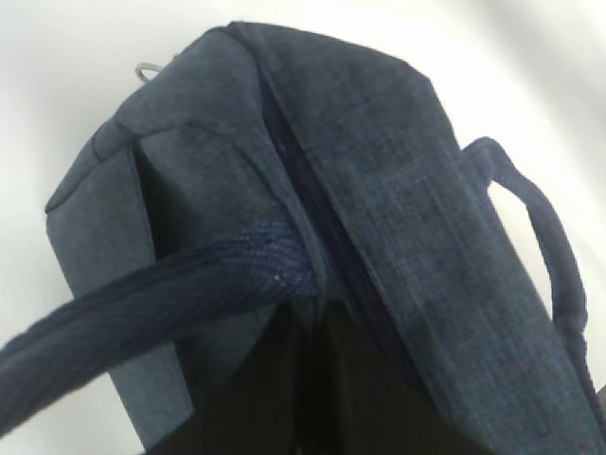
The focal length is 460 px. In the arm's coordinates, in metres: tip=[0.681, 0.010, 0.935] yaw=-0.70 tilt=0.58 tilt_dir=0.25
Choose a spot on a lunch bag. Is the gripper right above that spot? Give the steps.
Lunch bag: pixel (378, 171)
Going straight down, the gripper lands at: (207, 291)
Error right in the picture: about 0.016 m
Error up in the picture: about 0.043 m
Picture right, in the arm's axes = (cos(yaw), sin(yaw)) = (cos(-0.70), sin(-0.70)) = (0.765, -0.644)
Picture up, in the arm's axes = (-sin(yaw), cos(yaw)) = (0.644, 0.765)
Move = error right * picture right + error up * picture up = 0.016 * (0.765, -0.644) + 0.043 * (0.644, 0.765) = (0.040, 0.023) m
New position = tip + move = (0.681, 0.010) + (0.040, 0.023) = (0.721, 0.033) m
Length of the move = sqrt(0.040^2 + 0.023^2) = 0.046 m
Lined up (within 0.02 m)? 0.046 >= 0.02, so no
